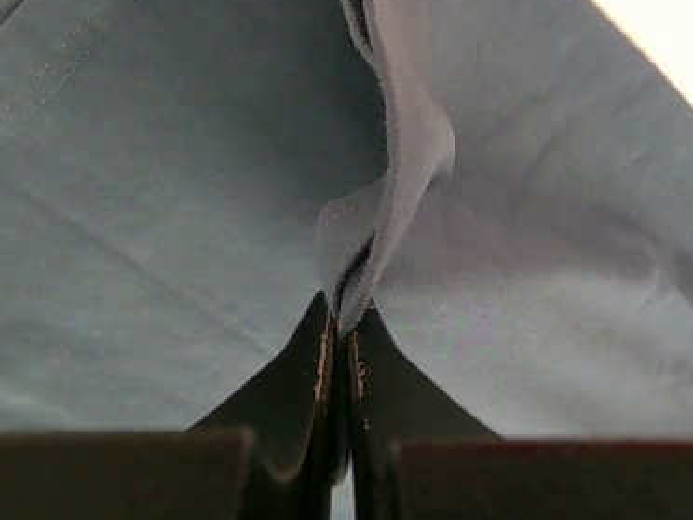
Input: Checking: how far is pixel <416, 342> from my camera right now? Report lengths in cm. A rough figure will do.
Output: The camera is 28 cm from pixel <416, 342>.
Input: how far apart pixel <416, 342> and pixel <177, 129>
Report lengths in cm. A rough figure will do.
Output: Just about 12 cm.
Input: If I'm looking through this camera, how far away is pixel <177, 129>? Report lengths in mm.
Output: Close to 233 mm.
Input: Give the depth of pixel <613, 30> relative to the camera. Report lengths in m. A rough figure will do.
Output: The depth is 0.24 m.
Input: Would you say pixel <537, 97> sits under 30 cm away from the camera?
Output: yep
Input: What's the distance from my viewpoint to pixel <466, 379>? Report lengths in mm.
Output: The depth is 298 mm.
